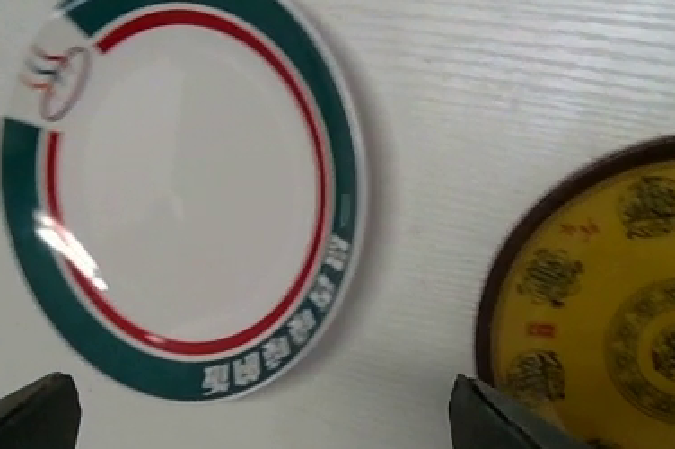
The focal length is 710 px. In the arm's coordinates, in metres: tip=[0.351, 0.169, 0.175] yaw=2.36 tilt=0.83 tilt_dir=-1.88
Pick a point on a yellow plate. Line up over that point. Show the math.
Yellow plate: at (674, 306)
Where the gripper would land: (452, 296)
Gap right in the picture ≈ 0.081 m
Gap up in the picture ≈ 0.003 m
Picture right, in the arm's axes = (cos(yaw), sin(yaw)) = (cos(2.36), sin(2.36)) = (-0.710, 0.704)
Picture up, in the arm's axes = (-sin(yaw), cos(yaw)) = (-0.704, -0.710)
Move = gap right × picture right + gap up × picture up = 0.081 × (-0.710, 0.704) + 0.003 × (-0.704, -0.710) = (-0.060, 0.055) m
New position = tip + move = (0.351, 0.169) + (-0.060, 0.055) = (0.291, 0.224) m
Length of the move = √((-0.060)² + 0.055²) = 0.081 m
Lined up to begin with (within 0.02 m)? 0.081 ≥ 0.02, so no
